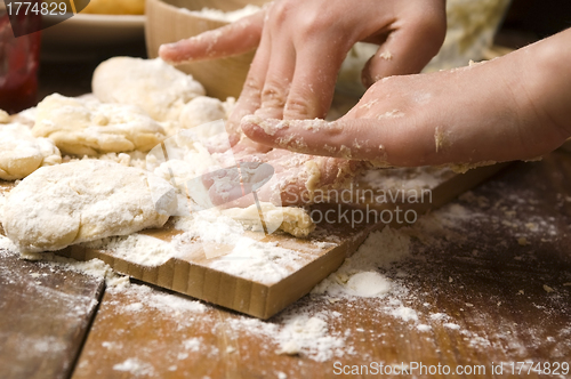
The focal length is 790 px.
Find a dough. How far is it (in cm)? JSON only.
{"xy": [95, 126], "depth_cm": 57.4}
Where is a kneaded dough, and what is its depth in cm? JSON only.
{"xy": [81, 206], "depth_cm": 48.0}
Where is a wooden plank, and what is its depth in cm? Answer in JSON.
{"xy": [298, 277], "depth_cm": 46.4}
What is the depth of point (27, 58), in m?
0.664
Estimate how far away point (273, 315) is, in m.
0.458
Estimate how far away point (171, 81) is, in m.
0.686
